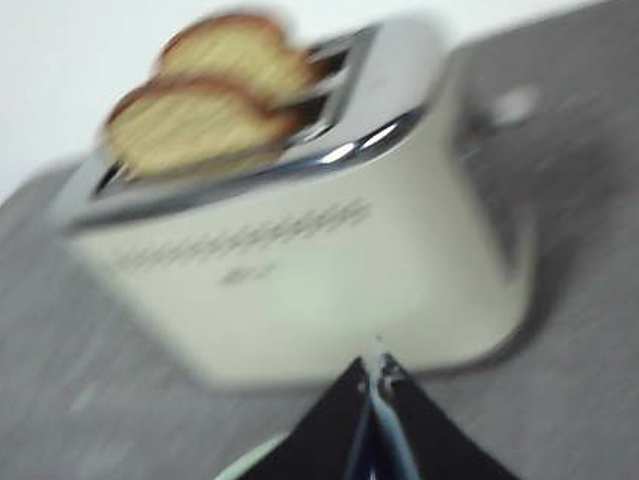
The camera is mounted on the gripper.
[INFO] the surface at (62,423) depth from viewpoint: 570 millimeters
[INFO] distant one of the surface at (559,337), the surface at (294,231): The surface at (559,337)
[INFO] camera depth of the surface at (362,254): 349 millimeters
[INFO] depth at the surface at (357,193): 323 millimeters
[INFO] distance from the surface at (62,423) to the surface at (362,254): 348 millimeters
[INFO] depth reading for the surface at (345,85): 361 millimeters
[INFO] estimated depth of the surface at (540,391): 382 millimeters
